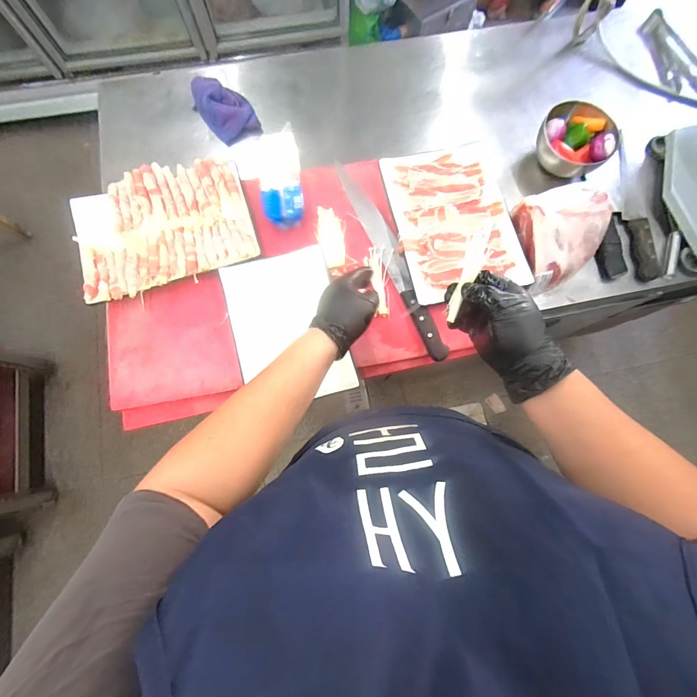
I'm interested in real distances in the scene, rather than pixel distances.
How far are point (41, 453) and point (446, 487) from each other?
158.6 cm

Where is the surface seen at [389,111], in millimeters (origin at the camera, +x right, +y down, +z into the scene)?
(91, -529, 746)

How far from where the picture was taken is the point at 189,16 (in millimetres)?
1309

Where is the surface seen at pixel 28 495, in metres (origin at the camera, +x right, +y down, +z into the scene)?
(-1.118, 0.515, 1.169)

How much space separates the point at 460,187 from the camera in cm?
61.3

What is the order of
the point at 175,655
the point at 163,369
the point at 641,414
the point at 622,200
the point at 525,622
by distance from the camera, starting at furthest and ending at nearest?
the point at 641,414, the point at 622,200, the point at 163,369, the point at 525,622, the point at 175,655

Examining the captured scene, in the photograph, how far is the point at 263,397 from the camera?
1.153ft

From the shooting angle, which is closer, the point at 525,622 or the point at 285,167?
the point at 525,622

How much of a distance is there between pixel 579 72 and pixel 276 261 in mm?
822

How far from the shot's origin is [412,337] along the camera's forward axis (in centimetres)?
56.5

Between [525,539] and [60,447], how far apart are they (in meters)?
1.648

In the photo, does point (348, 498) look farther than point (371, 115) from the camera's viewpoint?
No

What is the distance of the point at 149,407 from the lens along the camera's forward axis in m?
0.550

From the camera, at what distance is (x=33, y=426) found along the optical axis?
123.1 cm

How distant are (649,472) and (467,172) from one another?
54.4 cm

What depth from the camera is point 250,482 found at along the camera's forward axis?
33.0 cm

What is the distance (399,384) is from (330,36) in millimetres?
1561

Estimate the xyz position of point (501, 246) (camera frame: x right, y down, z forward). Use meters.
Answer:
(0.271, -0.181, 0.593)

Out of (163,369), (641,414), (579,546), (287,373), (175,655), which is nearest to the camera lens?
(175,655)

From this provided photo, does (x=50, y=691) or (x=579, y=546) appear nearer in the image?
(x=50, y=691)

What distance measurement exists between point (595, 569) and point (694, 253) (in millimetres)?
743

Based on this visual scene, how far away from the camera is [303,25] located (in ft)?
4.823

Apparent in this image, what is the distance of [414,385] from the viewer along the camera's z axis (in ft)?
4.425
